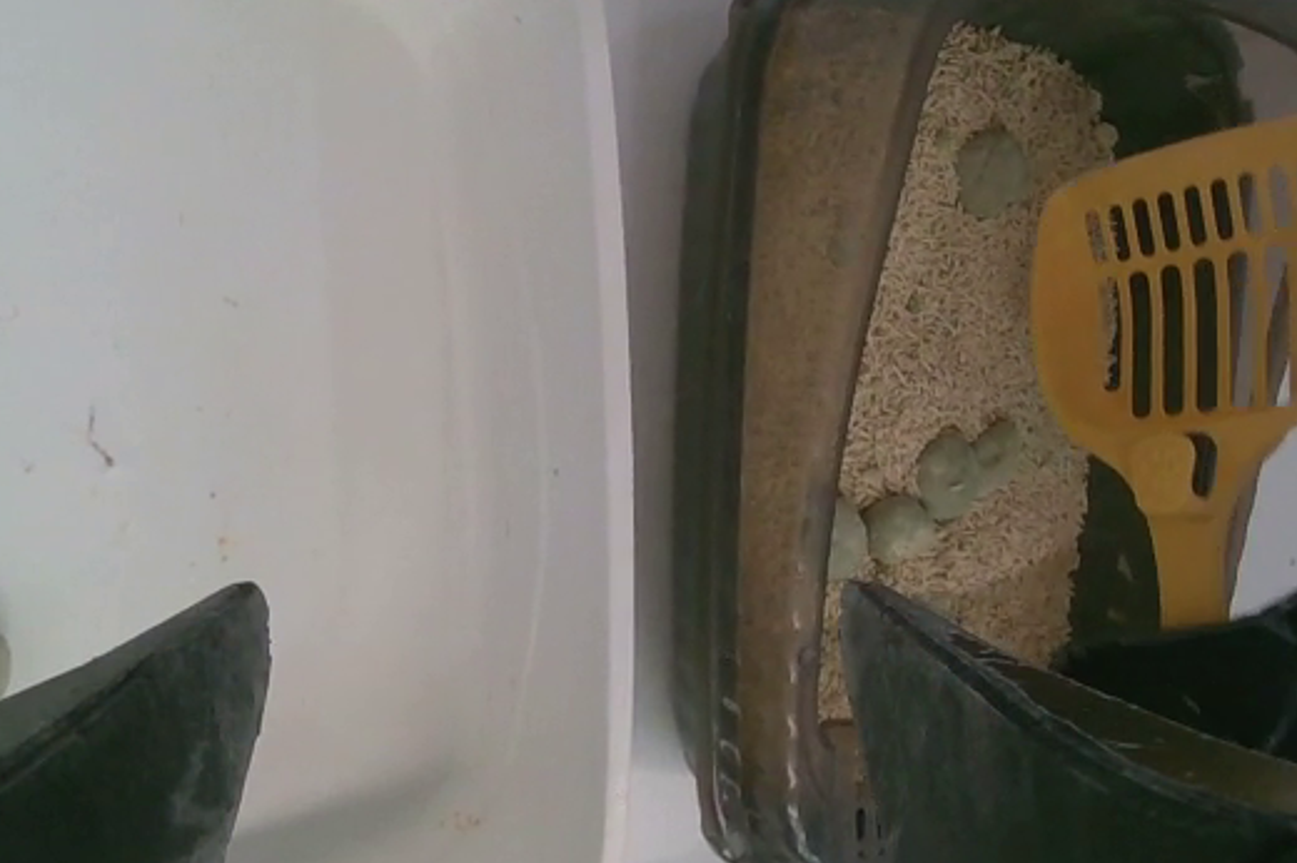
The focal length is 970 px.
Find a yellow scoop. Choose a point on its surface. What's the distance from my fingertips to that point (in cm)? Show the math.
Where the fingertips would meet: at (551, 609), depth ≈ 14.9 cm
Yellow scoop: at (1176, 285), depth ≈ 34.3 cm
Ahead = object depth - fingertip depth = 34.3 - 14.9 = 19.4 cm
Right of the fingertips ≈ 22.0 cm
Down from the fingertips ≈ -9.1 cm
Distance = sqrt(ahead^2 + right^2 + down^2) = sqrt(19.4^2 + 22.0^2 + (-9.1)^2) = 30.7 cm
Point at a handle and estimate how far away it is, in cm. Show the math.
Pixel: (1188, 542)
Edge pixels: (1189, 517), (1198, 624)
Apparent size = sqrt((1198 - 1189)^2 + (624 - 517)^2) = 107 px
Real size ≈ 3.6 cm
Distance from the camera = focal length * real size / apparent size = 970 * 3.6 / 107 = 32.6 cm
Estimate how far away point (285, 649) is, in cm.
32.8
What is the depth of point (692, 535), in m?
0.35
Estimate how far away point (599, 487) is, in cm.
28.7
